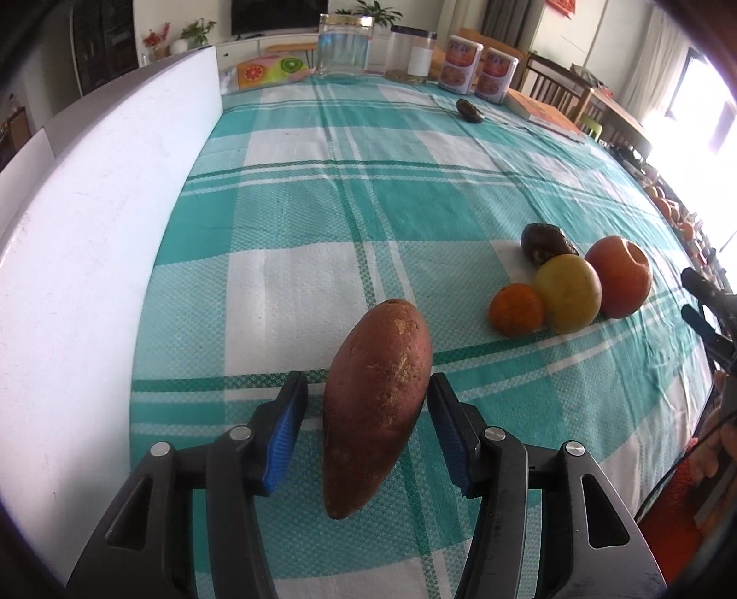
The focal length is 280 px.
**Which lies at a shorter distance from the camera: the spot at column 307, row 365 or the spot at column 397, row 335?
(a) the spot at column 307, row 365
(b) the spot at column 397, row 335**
b

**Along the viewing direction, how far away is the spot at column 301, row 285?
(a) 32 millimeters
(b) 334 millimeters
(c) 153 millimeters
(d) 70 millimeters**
c

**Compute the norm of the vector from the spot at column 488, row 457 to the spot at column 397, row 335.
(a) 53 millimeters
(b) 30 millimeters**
a

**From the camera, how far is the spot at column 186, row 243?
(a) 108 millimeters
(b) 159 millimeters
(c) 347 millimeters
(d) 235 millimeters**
b

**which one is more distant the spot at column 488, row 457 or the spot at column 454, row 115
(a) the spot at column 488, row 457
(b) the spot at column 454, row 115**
b

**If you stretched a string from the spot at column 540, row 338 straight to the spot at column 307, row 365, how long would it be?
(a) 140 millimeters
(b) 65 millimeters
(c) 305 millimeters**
a

